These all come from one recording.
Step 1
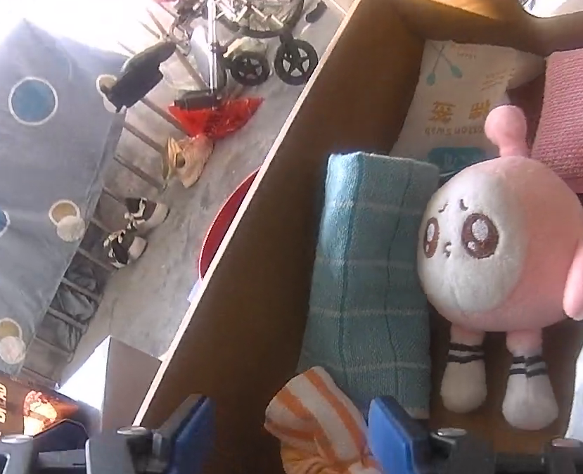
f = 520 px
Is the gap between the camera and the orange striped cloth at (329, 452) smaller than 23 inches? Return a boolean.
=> true
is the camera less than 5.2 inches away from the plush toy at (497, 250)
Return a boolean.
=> false
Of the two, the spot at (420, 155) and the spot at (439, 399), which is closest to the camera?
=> the spot at (439, 399)
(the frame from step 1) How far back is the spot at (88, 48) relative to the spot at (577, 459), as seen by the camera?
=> about 81.9 inches
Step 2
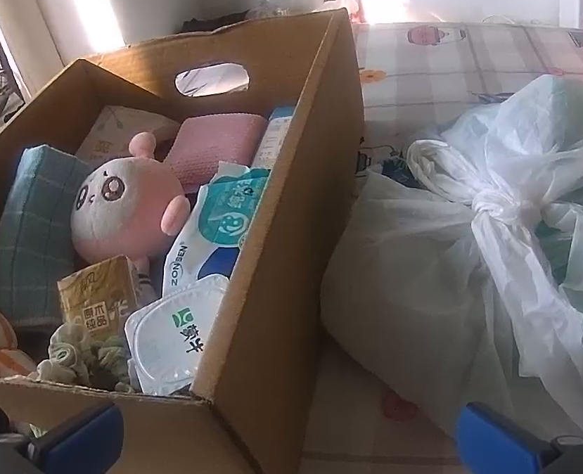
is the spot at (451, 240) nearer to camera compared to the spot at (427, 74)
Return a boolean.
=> true
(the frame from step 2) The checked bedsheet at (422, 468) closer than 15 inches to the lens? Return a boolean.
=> true
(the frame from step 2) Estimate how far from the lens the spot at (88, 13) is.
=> about 60.7 inches
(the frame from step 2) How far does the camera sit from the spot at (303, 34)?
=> about 17.9 inches
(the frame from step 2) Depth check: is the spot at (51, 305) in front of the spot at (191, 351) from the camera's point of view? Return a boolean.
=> false
